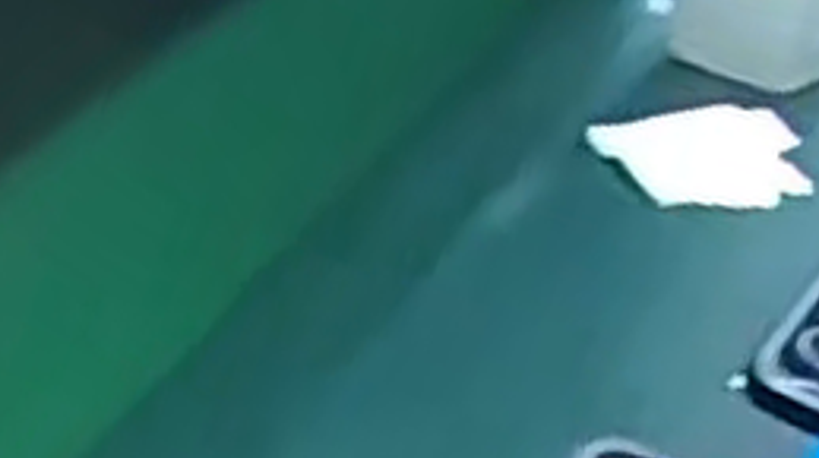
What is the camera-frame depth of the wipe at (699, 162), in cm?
67.2
